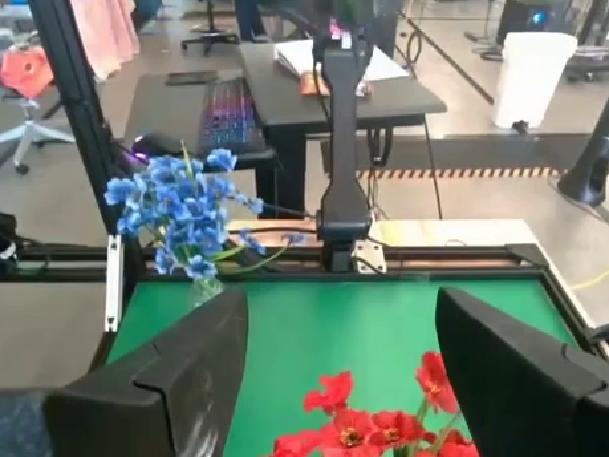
the surface at <280, 342> camera depth (centimeters): 65.8
sensor-to-surface at <500, 104> distance (centimeters): 325.9
foreground pick, the surface at <567, 253> vs the surface at <540, 445>: surface at <540, 445>
the surface at <108, 138> rearward offset from the surface at <496, 444> (centimeters): 51.6
the surface at <350, 91> distance from lens (centimeters): 60.7
